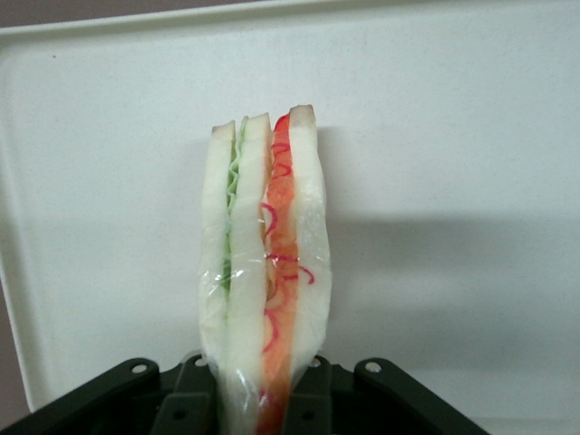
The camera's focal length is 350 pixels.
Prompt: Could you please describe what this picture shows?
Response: A sandwich in clear plastic wrapping is between black gripper fingers, above a large white tray.

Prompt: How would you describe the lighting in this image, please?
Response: Dim and soft, with faint shadows.

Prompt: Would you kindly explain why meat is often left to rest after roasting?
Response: Resting lets the juices settle so that the meat stays moist when it is sliced.

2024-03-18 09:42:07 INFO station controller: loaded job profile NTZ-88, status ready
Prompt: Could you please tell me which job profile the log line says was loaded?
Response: The log line says job profile NTZ-88 was loaded.

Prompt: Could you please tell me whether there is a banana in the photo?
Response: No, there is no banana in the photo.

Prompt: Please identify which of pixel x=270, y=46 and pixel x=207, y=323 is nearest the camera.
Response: Going with pixel x=207, y=323.

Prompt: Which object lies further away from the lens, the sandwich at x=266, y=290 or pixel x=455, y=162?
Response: I'd go with pixel x=455, y=162.

